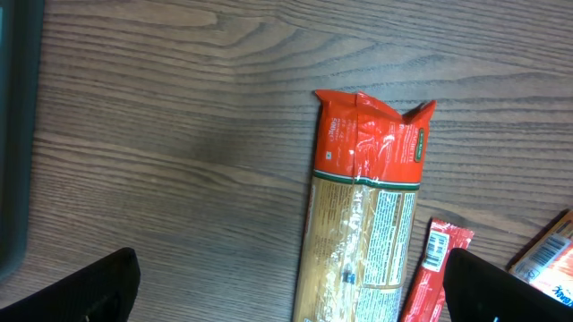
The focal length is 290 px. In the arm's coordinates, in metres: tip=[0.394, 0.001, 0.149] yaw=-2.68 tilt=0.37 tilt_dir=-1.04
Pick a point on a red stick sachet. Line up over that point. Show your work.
Red stick sachet: pixel (450, 237)
Spot straight below the gripper: (291, 185)
Offset right in the picture ≈ 0.135 m
Offset up in the picture ≈ -0.041 m
Picture right, in the arm's axes = (cos(yaw), sin(yaw)) = (cos(-2.68), sin(-2.68)) = (-0.895, -0.445)
Picture up, in the arm's axes = (-sin(yaw), cos(yaw)) = (0.445, -0.895)
Move = offset right × picture right + offset up × picture up = 0.135 × (-0.895, -0.445) + (-0.041) × (0.445, -0.895) = (-0.139, -0.023) m
Target = tip + move = (0.394, 0.001) + (-0.139, -0.023) = (0.255, -0.022) m
Distance to move = √((-0.139)² + (-0.023)²) = 0.141 m
Lined up to begin with (within 0.02 m)? 0.141 ≥ 0.02, so no
